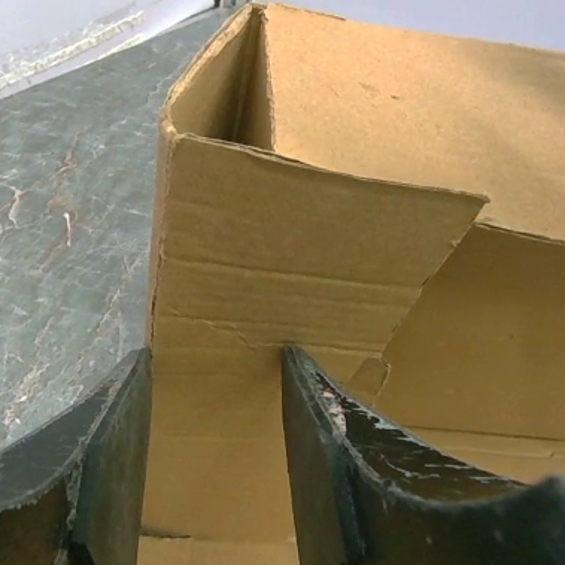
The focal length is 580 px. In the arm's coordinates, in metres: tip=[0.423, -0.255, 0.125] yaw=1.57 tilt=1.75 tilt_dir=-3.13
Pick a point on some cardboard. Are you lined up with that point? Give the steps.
Cardboard: pixel (450, 215)
Going straight down, the gripper lands at: (209, 367)
Offset right in the image ≈ 0.043 m
Offset up in the image ≈ -0.006 m, after correcting for the viewing angle (in raw pixels, the point is above the landing spot)
Image right, in the arm's axes = (cos(yaw), sin(yaw)) = (cos(1.57), sin(1.57)) = (0.001, 1.000)
Image up, in the arm's axes = (-sin(yaw), cos(yaw)) = (-1.000, 0.001)
Move = offset right × image right + offset up × image up = 0.043 × (0.001, 1.000) + (-0.006) × (-1.000, 0.001) = (0.006, 0.043) m
Goal = tip + move = (0.423, -0.255) + (0.006, 0.043) = (0.429, -0.212) m
Length of the move = √(0.006² + 0.043²) = 0.043 m
Lined up (within 0.02 m)? 0.043 ≥ 0.02, so no
